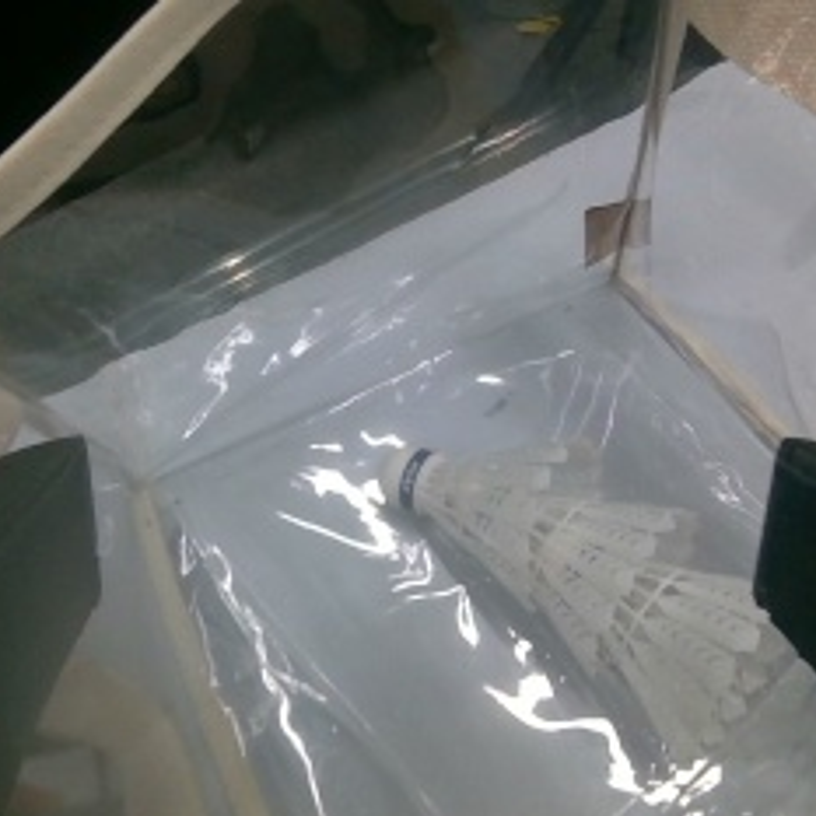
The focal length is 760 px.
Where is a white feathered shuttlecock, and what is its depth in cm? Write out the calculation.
Location: (586, 555)
Opposite edges: (482, 456), (752, 696)
Span in the image = √((752 − 482)² + (696 − 456)²) = 361 px
True span ≈ 12.7 cm
Depth = focal length × true span ÷ span in the image = 760 × 12.7 ÷ 361 = 26.7 cm
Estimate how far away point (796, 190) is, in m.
0.366
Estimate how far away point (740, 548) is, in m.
0.280
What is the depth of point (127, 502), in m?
0.322
